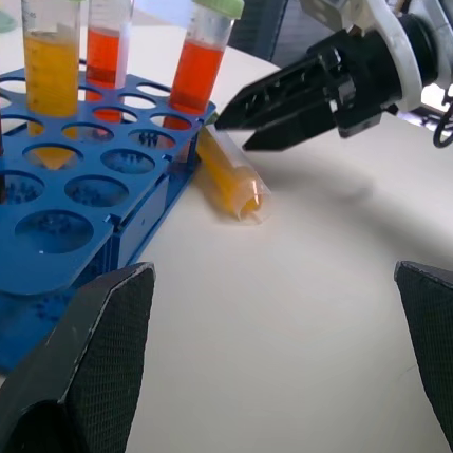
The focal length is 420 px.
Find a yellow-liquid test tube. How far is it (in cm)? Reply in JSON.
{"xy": [239, 191], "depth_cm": 28.5}
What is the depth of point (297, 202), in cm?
33.4
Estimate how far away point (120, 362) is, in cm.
7.8
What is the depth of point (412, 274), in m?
0.093
